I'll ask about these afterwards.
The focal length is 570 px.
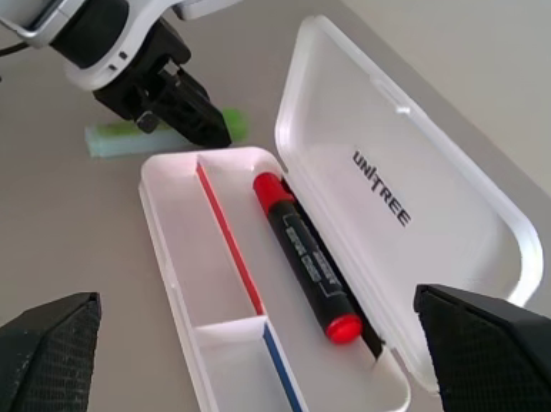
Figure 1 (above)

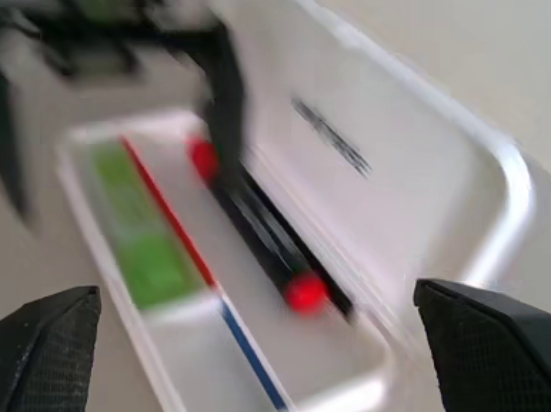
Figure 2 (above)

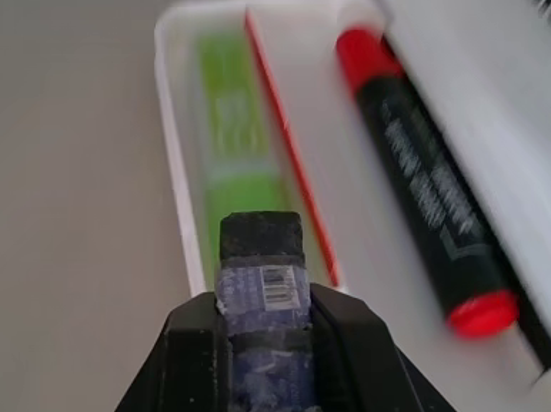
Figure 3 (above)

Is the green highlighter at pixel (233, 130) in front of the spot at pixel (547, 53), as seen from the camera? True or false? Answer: false
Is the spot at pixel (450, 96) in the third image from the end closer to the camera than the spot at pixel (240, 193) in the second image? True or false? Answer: false
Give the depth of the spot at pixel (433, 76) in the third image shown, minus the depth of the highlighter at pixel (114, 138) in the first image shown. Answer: -17.2 cm
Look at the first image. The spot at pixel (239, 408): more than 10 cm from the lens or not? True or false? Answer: true
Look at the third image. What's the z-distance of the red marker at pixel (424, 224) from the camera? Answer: about 16.9 cm
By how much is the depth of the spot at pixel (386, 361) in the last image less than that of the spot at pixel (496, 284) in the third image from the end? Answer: 13.3 cm
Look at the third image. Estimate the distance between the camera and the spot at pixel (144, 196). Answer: about 19.5 cm
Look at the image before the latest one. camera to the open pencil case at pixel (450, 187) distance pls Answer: about 19.2 cm
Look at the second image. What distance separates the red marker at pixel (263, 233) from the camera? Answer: about 26.2 cm
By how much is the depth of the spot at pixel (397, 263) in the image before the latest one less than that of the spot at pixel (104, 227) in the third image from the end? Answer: 9.5 cm
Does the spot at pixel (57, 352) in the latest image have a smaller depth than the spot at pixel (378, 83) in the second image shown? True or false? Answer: true
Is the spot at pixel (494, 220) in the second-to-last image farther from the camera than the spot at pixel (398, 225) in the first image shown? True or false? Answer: false
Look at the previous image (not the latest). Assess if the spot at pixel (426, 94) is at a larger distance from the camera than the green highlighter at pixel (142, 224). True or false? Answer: false
